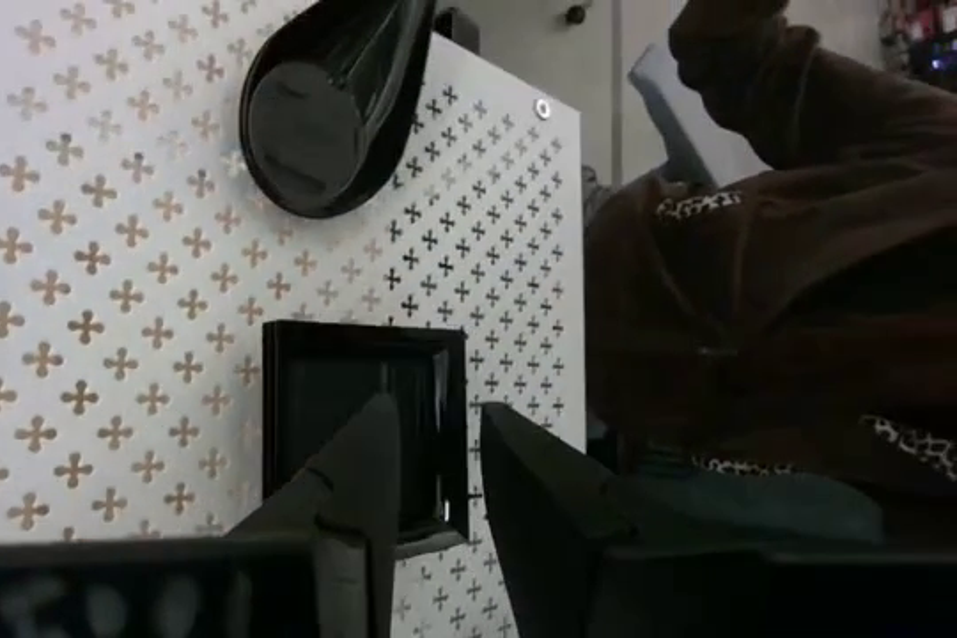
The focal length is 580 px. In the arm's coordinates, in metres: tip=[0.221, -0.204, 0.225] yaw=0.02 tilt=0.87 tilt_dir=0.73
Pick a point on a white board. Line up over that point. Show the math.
White board: at (89, 266)
Spot straight below the gripper: (306, 424)
Error right in the picture ≈ -0.049 m
Error up in the picture ≈ 0.035 m
Picture right, in the arm's axes = (cos(yaw), sin(yaw)) = (cos(0.02), sin(0.02)) = (1.000, 0.020)
Picture up, in the arm's axes = (-sin(yaw), cos(yaw)) = (-0.020, 1.000)
Move = error right * picture right + error up * picture up = -0.049 * (1.000, 0.020) + 0.035 * (-0.020, 1.000) = (-0.050, 0.034) m
Target = tip + move = (0.221, -0.204) + (-0.050, 0.034) = (0.171, -0.170) m
Length of the move = sqrt((-0.050)^2 + 0.034^2) = 0.060 m
Lined up to begin with (within 0.02 m)? 0.060 >= 0.02, so no
